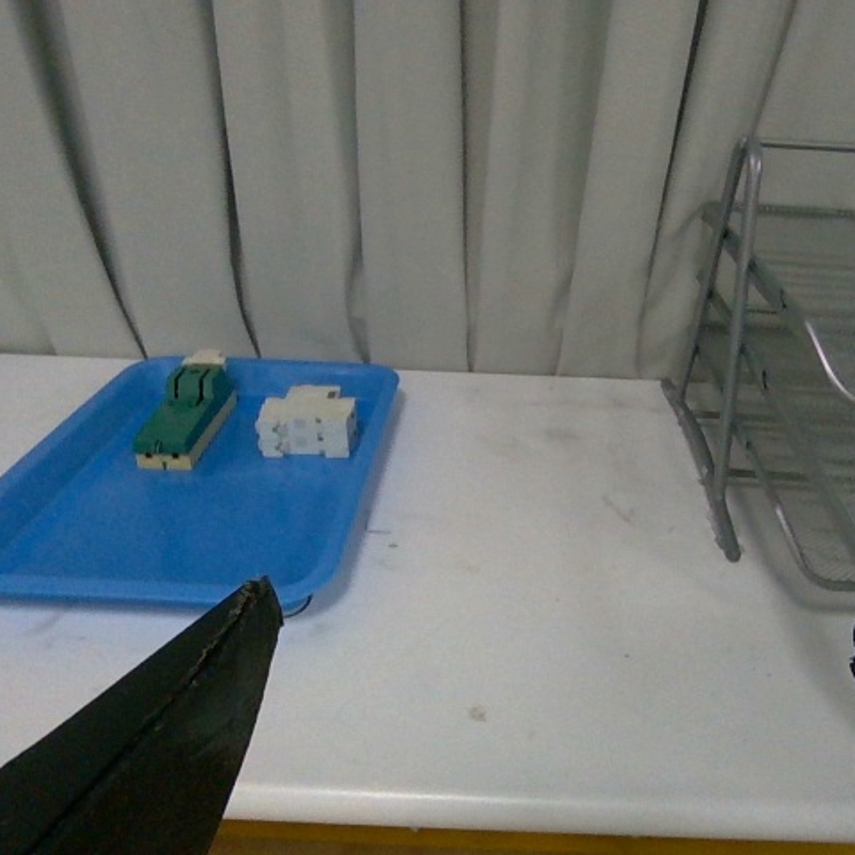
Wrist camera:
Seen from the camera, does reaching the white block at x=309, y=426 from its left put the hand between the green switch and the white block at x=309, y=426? yes
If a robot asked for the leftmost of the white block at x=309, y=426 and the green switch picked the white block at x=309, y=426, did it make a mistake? yes
